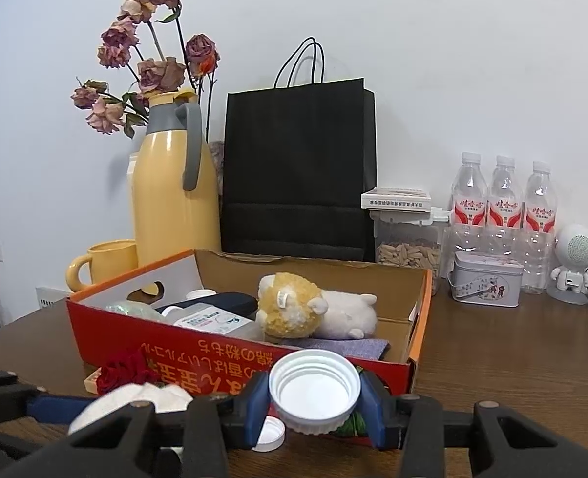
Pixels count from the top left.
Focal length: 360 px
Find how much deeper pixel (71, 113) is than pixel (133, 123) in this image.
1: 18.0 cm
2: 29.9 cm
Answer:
2
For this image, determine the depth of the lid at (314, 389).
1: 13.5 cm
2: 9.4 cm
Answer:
1
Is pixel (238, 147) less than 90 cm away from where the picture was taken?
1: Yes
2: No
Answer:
1
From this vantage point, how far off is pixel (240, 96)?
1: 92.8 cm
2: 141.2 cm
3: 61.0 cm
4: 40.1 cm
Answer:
3
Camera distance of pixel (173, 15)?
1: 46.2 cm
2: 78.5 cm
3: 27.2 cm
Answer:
1
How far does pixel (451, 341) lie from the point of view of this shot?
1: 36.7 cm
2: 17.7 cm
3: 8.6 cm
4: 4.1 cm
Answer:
1
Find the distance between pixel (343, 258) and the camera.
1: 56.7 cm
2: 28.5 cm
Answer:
1
